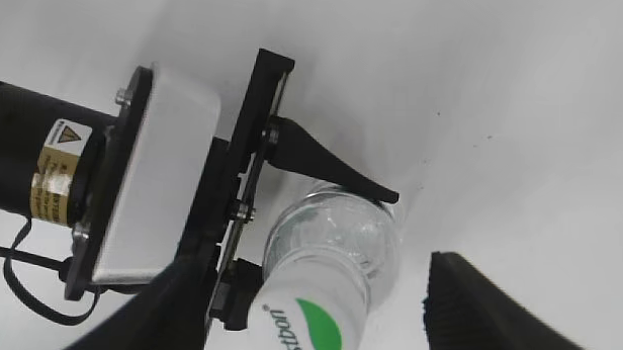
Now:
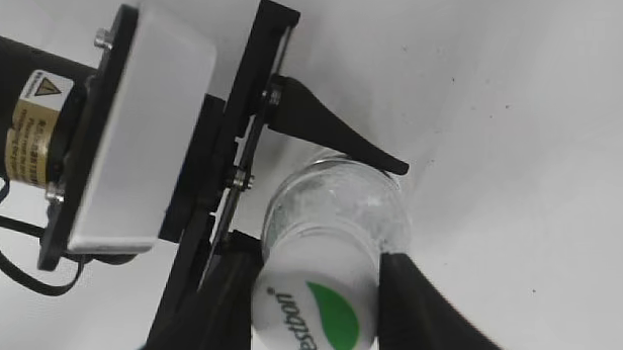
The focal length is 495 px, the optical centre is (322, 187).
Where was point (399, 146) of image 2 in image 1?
[391, 176]
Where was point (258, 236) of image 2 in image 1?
[259, 263]
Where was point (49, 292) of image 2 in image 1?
[66, 322]
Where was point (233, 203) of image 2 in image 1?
[236, 234]
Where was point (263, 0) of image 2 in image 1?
[261, 50]
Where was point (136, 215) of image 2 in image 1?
[151, 249]
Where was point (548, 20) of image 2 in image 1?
[524, 59]
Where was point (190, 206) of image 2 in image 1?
[198, 239]
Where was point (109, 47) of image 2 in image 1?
[128, 103]
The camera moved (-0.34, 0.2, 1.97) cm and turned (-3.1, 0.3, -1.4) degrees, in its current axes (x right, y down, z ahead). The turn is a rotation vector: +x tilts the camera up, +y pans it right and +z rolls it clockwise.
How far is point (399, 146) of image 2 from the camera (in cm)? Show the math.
In image 1: (391, 176)
Lens distortion: small
With the camera's turn undone = (391, 176) rotated by (3.1, -0.3, 1.4) degrees = (389, 151)
Shift in x = 389 - 399 = -10 px
Pixels from centre = 389 - 322 = 67 px
Depth = (focal length * move right - pixels from centre * move ahead) / shift = (495 * (-0.34) - 67 * 1.97) / (-10) = (-168.3 - 131.99) / (-10) = -300.29 / (-10) = 30.0 cm
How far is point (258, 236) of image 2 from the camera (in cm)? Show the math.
In image 1: (259, 263)
Lens distortion: small
With the camera's turn undone = (259, 263) rotated by (3.1, -0.3, 1.4) degrees = (255, 234)
Shift in x = 255 - 258 = -3 px, too small to triangulate
Depth by eye: about 31.0 cm
